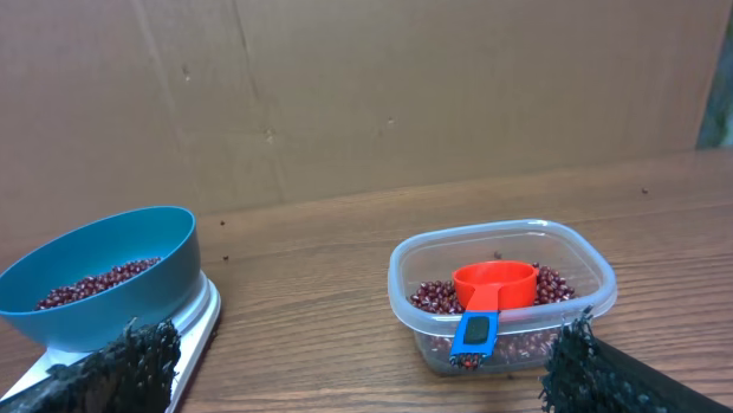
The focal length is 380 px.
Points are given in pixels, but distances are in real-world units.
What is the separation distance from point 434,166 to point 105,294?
464mm

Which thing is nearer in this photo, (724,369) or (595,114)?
(724,369)

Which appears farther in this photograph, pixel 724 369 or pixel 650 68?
pixel 650 68

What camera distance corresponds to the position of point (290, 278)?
44.3 centimetres

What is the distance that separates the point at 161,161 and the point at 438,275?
498 millimetres

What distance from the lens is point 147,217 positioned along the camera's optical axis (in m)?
0.423

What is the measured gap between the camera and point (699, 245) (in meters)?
0.385

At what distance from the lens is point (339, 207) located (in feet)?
1.956

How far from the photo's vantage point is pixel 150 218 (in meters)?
0.423

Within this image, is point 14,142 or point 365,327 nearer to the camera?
point 365,327

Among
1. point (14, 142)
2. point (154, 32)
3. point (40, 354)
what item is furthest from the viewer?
point (14, 142)

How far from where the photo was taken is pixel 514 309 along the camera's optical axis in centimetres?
27.1

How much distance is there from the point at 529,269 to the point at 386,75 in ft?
1.178

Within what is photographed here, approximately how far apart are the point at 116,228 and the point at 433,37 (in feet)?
1.520

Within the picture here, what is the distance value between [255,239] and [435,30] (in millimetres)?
385

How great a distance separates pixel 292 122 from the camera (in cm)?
58.7

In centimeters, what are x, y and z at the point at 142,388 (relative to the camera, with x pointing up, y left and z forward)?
(-3.9, 4.7, 8.1)

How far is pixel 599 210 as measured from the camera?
474 millimetres

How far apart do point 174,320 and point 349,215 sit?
280 mm

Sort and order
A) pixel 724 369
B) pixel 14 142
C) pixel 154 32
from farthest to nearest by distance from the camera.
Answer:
pixel 14 142, pixel 154 32, pixel 724 369

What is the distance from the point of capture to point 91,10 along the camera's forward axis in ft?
1.724

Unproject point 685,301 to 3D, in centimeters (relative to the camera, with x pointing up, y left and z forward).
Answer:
(-8.1, -27.2, 32.3)

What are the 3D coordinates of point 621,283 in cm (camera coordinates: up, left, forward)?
(-7.2, -23.8, 35.4)
